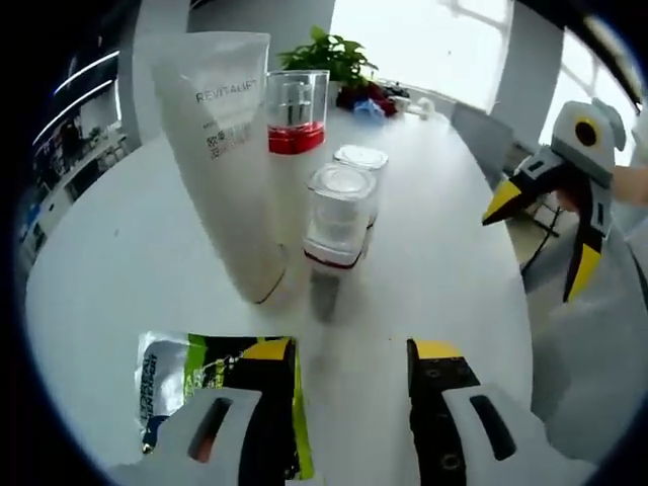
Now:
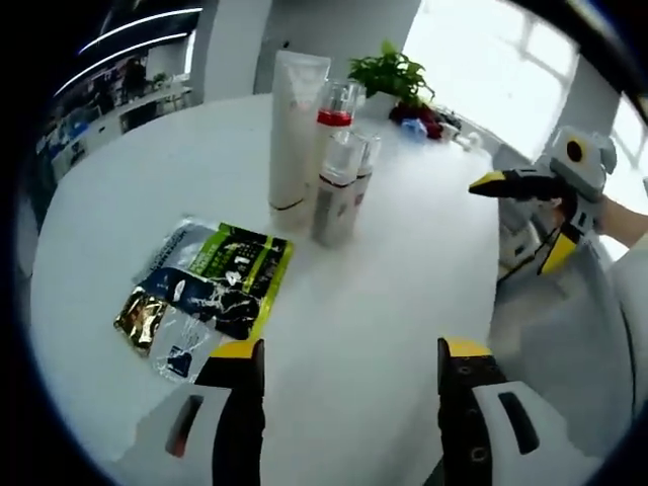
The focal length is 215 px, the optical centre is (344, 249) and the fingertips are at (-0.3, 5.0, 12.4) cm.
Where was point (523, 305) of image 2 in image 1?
[555, 294]
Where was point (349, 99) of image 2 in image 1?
[314, 98]
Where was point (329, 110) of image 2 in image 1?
[284, 128]
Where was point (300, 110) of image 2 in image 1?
[232, 148]
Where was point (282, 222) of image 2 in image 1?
[267, 310]
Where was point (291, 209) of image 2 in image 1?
[272, 294]
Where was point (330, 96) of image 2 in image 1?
[280, 102]
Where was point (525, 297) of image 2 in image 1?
[556, 283]
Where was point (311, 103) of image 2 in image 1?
[250, 127]
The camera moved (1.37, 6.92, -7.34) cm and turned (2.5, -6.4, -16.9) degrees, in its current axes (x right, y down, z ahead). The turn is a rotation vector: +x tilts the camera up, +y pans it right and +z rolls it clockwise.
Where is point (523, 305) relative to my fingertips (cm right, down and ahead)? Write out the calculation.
Match in image 1: (555, 294)
Lens distortion: too large to triangulate
Estimated depth ≈ 20.7 cm
Right of the camera ≈ 24.3 cm
Down from the camera ≈ 7.6 cm
From the fingertips = (right, down, depth) - fingertips = (24.3, 7.6, 20.7) - (-0.3, 5.0, 12.4) = (24.6, 2.6, 8.3) cm
Would the fingertips close on that exact spot? no
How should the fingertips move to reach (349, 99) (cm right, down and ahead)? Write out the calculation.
Match in image 1: (314, 98)
Lens distortion: significant, but it mostly cancels in the depth
Without the rotation = (314, 98) rotated by (-2.5, 6.4, 16.9) degrees = (381, 113)
Disparity in x = 381 - 349 = 32 px
Pixels from centre = 381 - 344 = 37 px
Depth = (focal length × move right - pixels from centre × move ahead) / disparity = (215 × 1.37 - 37 × (-7.34)) / 32 = (294.55 - (-271.58)) / 32 = 566.13 / 32 = 17.7 cm
Right of the camera ≈ 0.5 cm
Down from the camera ≈ -15.0 cm
From the fingertips = (right, down, depth) - fingertips = (0.5, -15.0, 17.7) - (-0.3, 5.0, 12.4) = (0.8, -20.0, 5.3) cm
Would the fingertips close on that exact spot? no
